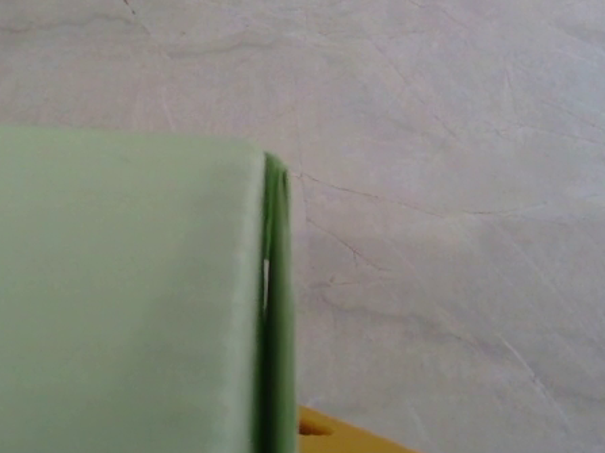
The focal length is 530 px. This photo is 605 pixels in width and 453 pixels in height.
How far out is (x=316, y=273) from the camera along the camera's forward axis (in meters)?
0.156

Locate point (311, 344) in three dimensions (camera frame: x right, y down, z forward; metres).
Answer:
(0.002, 0.032, 0.143)

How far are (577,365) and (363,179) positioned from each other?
0.262 feet

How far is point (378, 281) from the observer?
0.156 metres

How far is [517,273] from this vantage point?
0.162 metres

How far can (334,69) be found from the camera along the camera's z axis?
204mm

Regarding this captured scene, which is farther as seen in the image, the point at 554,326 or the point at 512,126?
the point at 512,126

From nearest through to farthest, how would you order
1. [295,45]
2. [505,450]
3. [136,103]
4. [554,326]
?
[505,450] → [554,326] → [136,103] → [295,45]

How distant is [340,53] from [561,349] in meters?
0.129

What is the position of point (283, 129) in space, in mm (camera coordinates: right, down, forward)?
(-7, -34, 185)

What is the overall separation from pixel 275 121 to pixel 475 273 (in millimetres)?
83

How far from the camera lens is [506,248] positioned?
16.7 cm

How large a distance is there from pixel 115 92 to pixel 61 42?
37 millimetres

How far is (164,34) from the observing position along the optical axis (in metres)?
0.207

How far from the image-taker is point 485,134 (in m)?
0.192

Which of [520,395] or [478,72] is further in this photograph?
[478,72]

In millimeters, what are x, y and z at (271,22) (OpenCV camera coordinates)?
(-13, -83, 217)

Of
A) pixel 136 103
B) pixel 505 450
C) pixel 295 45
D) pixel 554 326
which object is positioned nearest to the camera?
pixel 505 450

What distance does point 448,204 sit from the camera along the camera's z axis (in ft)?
0.570

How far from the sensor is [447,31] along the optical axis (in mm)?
222

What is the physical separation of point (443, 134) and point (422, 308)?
6.9 cm

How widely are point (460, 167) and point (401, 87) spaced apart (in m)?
0.040
